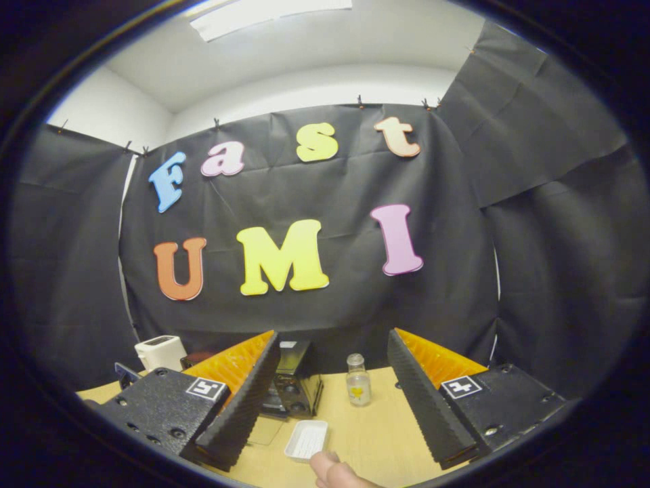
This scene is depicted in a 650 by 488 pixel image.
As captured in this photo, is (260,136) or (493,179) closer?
(493,179)

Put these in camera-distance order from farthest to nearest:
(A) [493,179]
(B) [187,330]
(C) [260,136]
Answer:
(C) [260,136] → (B) [187,330] → (A) [493,179]

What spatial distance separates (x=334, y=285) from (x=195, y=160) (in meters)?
0.98

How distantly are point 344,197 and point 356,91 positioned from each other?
86.2 cm

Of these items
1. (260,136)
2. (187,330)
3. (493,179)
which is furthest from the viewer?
(260,136)

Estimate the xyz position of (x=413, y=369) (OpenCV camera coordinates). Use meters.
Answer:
(0.045, 0.072, 0.087)

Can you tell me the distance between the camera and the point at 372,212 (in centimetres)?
82.7

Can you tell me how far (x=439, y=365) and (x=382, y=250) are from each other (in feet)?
2.39

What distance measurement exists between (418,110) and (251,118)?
916 mm

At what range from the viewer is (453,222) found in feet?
2.56

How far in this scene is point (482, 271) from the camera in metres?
0.70

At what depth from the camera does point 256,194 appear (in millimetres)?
868

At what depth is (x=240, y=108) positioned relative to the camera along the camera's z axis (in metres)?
1.13

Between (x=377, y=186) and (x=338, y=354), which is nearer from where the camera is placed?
(x=338, y=354)

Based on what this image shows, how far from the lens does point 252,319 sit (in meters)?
0.78

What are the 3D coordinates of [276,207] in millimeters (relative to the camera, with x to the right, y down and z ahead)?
(-197, -171, 859)

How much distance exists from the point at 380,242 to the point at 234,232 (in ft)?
1.92

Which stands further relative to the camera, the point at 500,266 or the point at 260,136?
the point at 260,136

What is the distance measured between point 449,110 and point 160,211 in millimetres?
1559

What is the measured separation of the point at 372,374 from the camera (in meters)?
0.61

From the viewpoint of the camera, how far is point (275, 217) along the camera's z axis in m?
0.85

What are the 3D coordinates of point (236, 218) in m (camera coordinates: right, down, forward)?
(-0.371, -0.122, 0.855)

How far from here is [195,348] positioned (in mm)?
739
